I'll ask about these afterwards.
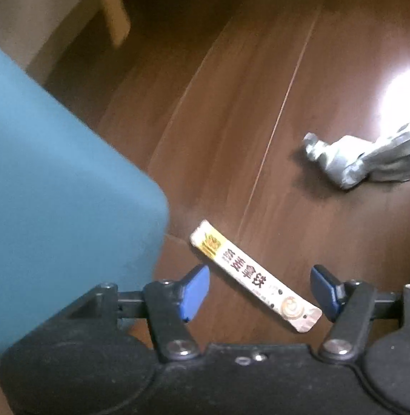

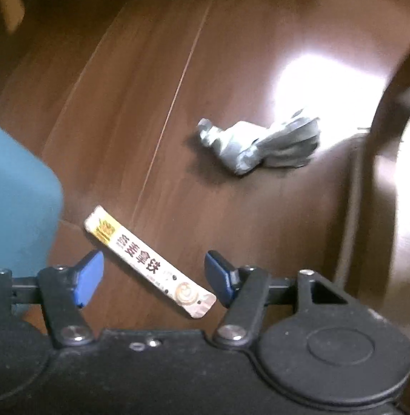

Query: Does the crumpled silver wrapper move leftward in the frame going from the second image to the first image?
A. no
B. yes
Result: A
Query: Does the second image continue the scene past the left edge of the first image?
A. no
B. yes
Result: A
